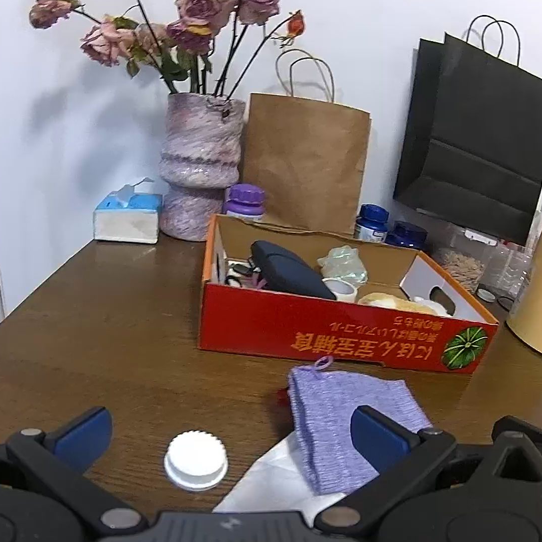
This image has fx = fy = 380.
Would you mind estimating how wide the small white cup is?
about 1.6in
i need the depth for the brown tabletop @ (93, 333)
about 13.7in
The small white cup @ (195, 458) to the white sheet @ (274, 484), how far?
about 2.0in
